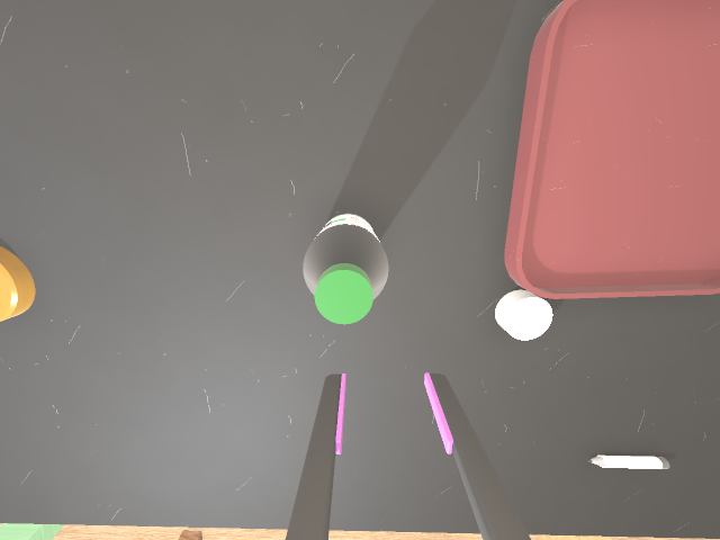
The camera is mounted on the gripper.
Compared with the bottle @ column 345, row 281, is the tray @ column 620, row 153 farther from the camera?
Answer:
Yes
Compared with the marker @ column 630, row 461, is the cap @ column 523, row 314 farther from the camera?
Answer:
No
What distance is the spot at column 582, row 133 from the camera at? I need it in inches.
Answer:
The spot at column 582, row 133 sits about 10.9 in away.
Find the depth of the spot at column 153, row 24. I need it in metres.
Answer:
I'd say 0.243 m.
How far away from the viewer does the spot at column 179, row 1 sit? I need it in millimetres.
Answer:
Maybe 239 mm.
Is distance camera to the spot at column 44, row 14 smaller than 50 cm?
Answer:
Yes
